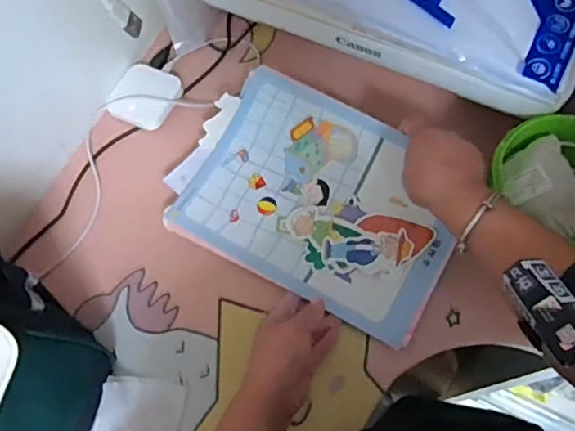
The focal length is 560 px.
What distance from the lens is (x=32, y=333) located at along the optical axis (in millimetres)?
479

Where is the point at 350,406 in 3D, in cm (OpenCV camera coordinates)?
(6.4, 19.0, 56.0)

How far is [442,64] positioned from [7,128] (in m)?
0.451

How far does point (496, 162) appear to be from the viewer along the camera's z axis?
20.41 inches

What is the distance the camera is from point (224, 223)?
2.039 ft

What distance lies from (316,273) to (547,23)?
33.2 centimetres

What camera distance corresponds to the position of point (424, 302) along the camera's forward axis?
0.581 m

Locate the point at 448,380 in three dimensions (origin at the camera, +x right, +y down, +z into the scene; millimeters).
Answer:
(288, 294, 987)

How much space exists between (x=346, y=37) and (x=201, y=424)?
0.415 m

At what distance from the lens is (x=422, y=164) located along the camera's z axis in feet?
1.648

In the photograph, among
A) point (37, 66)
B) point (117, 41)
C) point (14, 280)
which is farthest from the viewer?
point (117, 41)

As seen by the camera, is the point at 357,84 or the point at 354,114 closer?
the point at 354,114

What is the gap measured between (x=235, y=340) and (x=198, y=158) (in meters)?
0.211

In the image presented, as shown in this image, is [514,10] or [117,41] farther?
[117,41]

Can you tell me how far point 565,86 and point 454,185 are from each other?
15.1cm

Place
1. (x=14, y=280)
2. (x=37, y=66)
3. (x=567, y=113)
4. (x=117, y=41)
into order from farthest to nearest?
(x=117, y=41)
(x=37, y=66)
(x=567, y=113)
(x=14, y=280)

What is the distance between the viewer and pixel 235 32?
2.404ft

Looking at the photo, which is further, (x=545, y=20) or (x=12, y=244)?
(x=12, y=244)

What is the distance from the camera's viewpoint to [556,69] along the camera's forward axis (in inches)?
19.37

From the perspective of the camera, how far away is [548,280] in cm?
36.9

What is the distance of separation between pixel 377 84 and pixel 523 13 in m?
0.215

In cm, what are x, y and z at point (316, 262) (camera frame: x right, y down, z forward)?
(3.2, 5.0, 59.9)

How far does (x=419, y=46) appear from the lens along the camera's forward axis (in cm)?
52.4
